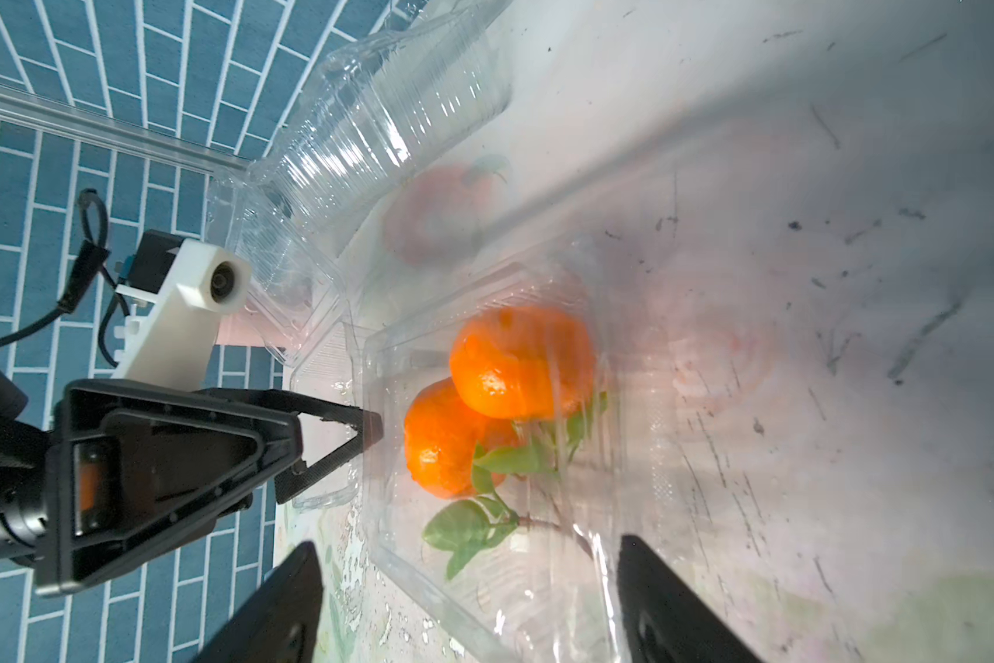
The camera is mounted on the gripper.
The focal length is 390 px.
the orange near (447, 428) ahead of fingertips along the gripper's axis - 7.9 centimetres
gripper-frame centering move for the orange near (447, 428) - left by 0.6 centimetres, then down by 2.9 centimetres
